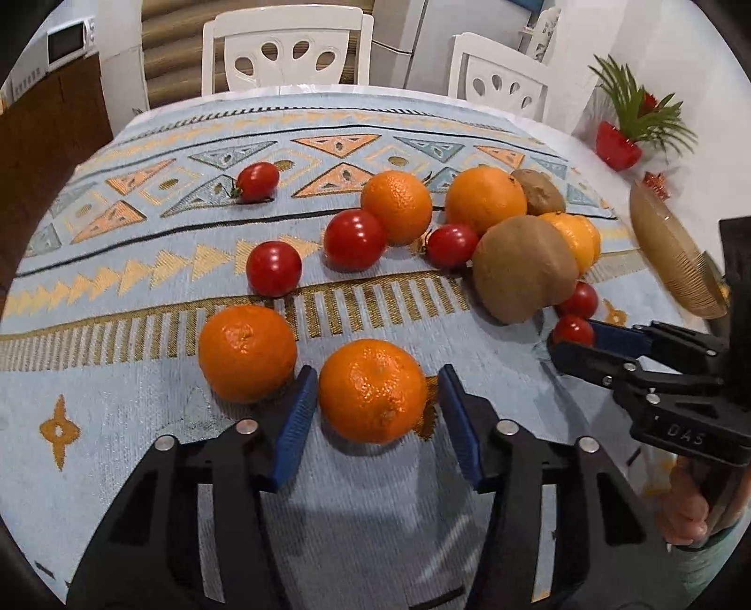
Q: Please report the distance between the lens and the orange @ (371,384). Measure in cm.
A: 9.6 cm
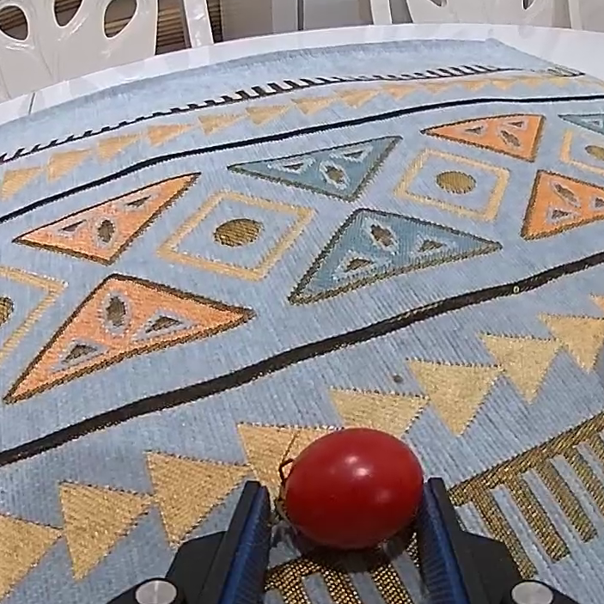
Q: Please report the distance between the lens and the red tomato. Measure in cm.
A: 10.9 cm
